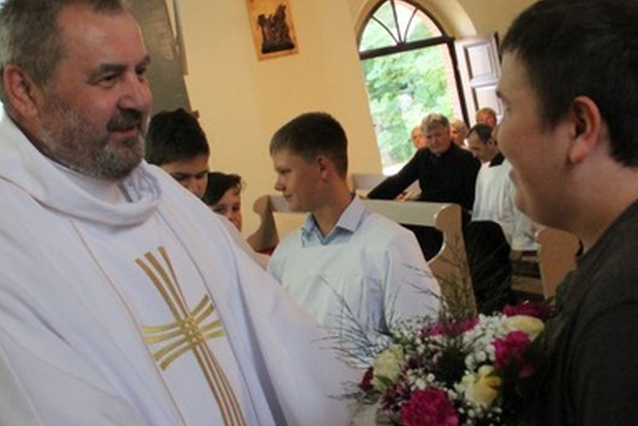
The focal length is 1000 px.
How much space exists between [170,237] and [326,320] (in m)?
1.19

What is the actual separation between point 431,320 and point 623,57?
0.61 meters

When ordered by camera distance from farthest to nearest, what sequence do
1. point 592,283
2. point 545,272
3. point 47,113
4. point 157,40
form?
point 157,40 > point 545,272 > point 47,113 > point 592,283

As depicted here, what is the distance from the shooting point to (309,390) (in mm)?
2140

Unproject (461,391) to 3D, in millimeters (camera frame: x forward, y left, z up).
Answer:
(1246, -180, -226)

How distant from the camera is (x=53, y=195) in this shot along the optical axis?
1.98 m

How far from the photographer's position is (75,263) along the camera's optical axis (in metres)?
1.93

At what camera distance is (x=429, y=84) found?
652 inches

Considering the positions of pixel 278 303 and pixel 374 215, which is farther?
pixel 374 215

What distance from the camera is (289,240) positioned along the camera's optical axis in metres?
3.73

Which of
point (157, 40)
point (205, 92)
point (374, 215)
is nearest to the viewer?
point (374, 215)

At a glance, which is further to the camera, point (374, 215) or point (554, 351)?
point (374, 215)

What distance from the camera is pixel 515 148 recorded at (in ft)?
4.05

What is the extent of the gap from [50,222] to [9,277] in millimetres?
178

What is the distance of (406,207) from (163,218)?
14.2ft

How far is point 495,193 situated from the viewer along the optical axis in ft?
25.1

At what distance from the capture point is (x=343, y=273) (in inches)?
131

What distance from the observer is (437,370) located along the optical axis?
133 cm

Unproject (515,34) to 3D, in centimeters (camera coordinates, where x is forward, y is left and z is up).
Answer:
(122, -24, 22)

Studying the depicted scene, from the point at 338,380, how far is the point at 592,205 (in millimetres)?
1110

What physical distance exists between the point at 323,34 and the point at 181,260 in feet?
36.2

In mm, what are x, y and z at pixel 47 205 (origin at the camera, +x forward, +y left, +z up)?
(1978, 520, 13)

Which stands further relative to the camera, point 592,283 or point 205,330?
point 205,330
